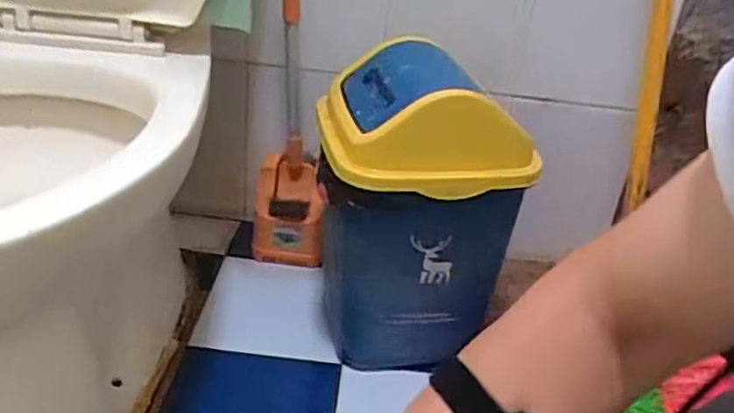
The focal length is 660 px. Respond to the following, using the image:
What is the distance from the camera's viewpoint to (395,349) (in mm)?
846

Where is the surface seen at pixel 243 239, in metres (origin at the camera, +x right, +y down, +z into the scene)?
(-0.209, 0.056, 1.125)

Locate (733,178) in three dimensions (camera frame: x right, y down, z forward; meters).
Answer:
(0.142, -0.011, 0.258)

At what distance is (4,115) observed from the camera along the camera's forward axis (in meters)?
0.726

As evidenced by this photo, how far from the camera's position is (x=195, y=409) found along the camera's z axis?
79.7 cm

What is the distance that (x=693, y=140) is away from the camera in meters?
1.049

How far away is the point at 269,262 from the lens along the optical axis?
104.3 centimetres

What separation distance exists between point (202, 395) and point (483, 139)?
17.93 inches

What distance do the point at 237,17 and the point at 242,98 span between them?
32.5cm

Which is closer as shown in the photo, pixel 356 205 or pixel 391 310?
pixel 356 205

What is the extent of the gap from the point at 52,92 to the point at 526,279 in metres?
0.765

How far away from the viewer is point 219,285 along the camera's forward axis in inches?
38.39

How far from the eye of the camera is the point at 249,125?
1.057 metres

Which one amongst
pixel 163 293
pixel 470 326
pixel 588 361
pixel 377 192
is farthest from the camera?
pixel 163 293

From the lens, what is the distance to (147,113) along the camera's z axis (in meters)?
0.714

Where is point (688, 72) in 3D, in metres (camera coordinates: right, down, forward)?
(0.485, -0.203, 1.002)

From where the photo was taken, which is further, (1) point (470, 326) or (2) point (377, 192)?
(1) point (470, 326)

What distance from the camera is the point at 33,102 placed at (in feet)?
2.343

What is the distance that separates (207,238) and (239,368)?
1.060ft

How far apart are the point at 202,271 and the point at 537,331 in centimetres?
73.5

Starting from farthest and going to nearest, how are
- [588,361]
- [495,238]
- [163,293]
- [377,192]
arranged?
1. [163,293]
2. [495,238]
3. [377,192]
4. [588,361]

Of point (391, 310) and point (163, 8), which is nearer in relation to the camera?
point (163, 8)

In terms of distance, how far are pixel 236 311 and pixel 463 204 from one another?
40.2cm
